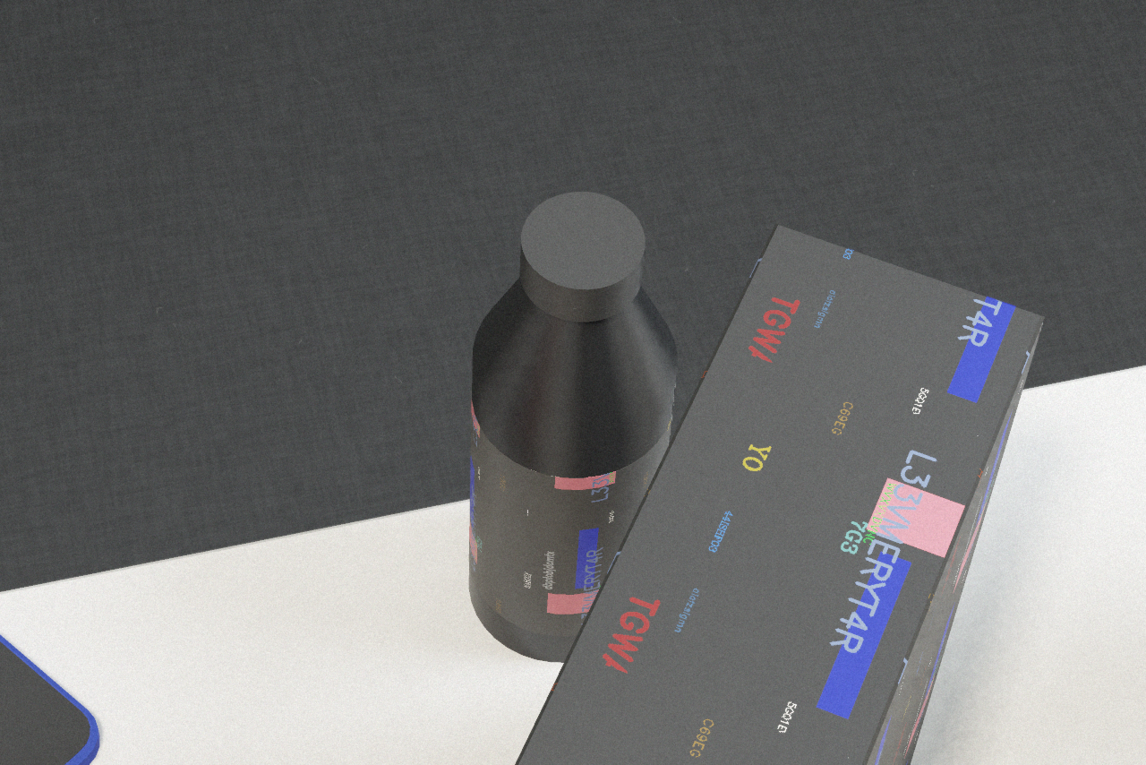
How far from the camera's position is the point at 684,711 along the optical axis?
0.532m

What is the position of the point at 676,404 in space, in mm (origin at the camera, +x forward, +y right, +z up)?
(1626, 61, -13)

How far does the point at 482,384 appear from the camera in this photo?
2.287 feet

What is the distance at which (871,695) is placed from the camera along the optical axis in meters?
0.535

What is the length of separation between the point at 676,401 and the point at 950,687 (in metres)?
0.850

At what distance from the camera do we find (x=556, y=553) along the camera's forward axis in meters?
0.733

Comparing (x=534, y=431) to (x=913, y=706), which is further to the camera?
(x=534, y=431)

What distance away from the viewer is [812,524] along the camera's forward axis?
1.829ft

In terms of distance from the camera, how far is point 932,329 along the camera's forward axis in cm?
58.7

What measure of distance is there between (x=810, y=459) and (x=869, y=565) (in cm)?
2.7

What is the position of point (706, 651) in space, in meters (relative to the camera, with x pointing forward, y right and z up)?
(0.539, 0.026, -0.053)

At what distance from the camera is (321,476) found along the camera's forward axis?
1.587 m

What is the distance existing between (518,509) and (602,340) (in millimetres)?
67

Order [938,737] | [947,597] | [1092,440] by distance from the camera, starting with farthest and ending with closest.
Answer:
[1092,440]
[938,737]
[947,597]

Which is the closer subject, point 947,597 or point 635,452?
point 947,597

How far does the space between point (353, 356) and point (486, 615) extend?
2.846 feet

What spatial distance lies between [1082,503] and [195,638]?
0.263 meters

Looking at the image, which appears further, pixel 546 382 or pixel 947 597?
pixel 546 382

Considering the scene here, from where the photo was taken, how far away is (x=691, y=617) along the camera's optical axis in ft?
1.784

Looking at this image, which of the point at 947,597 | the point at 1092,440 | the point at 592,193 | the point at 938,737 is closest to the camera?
the point at 947,597

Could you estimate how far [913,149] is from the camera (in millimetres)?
1746

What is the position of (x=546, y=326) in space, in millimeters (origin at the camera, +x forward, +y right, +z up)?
(674, -6, 14)

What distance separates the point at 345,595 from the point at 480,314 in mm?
873
